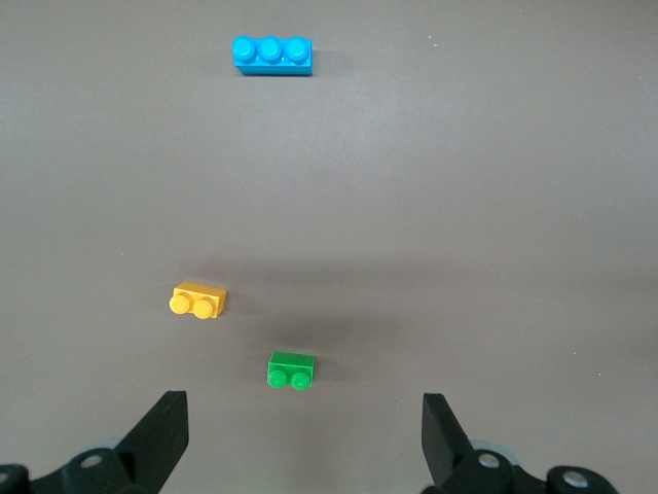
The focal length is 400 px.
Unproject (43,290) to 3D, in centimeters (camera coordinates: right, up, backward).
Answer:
(-42.1, -5.7, -57.6)

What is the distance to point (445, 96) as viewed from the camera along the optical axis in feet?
1.723

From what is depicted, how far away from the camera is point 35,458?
0.626 m

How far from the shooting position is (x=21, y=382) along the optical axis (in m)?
0.602

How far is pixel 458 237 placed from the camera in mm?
560

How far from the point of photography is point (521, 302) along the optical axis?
0.577m

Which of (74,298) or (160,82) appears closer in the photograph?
(160,82)

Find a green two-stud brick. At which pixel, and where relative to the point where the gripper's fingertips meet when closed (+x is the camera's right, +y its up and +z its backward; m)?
(291,368), offset (-0.046, -0.100, -0.386)

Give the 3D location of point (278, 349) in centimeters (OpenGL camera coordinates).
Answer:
(-8.0, -14.5, -59.2)

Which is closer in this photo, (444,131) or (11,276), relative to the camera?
(444,131)

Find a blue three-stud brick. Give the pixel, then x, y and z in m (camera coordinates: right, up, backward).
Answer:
(273, 56), at (-0.068, 0.229, -0.465)

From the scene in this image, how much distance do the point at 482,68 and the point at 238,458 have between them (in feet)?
2.209

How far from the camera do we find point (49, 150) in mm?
539

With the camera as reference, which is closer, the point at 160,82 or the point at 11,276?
the point at 160,82

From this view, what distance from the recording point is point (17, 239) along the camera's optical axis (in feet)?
1.841

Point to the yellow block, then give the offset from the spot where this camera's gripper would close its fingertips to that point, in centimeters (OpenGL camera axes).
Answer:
[198, 301], offset (-16.4, -0.3, -35.7)

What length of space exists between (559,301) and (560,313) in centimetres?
1.9

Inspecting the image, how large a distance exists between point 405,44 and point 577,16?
0.728 feet

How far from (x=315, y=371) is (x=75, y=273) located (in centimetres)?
37.6

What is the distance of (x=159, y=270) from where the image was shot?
22.44 inches
